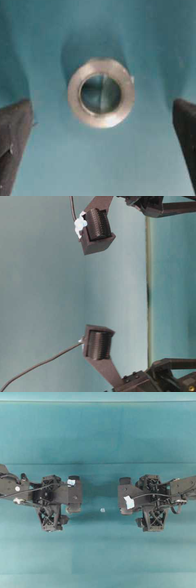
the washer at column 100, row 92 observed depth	14.7 centimetres.
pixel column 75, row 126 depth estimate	15.0 centimetres.
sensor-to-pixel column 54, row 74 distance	14.6 centimetres.
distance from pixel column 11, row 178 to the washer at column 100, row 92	3.9 centimetres.
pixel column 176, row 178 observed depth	15.4 centimetres.
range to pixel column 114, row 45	14.4 centimetres.
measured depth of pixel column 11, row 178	13.8 centimetres.
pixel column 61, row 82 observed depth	14.6 centimetres.
